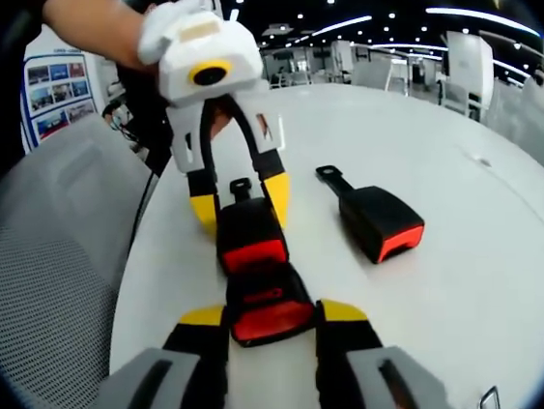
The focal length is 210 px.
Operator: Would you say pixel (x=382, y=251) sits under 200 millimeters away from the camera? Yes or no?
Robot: yes
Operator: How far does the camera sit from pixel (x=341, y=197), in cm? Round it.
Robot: It's roughly 17 centimeters from the lens.
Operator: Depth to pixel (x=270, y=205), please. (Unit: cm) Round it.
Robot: Maybe 18 centimeters.
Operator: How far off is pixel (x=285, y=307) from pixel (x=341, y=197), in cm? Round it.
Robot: 11 centimeters or so.
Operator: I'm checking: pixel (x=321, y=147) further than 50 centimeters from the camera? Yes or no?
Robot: no
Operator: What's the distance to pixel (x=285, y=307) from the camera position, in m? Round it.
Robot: Estimated at 0.10 meters.
